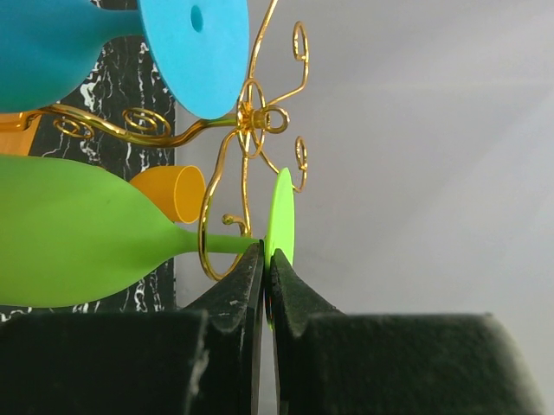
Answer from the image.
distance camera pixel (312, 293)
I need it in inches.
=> 3.6
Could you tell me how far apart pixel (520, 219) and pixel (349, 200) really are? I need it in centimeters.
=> 29.1
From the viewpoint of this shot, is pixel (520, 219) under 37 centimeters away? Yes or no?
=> no
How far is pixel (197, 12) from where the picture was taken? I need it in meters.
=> 0.125
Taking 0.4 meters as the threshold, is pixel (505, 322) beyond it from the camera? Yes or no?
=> yes
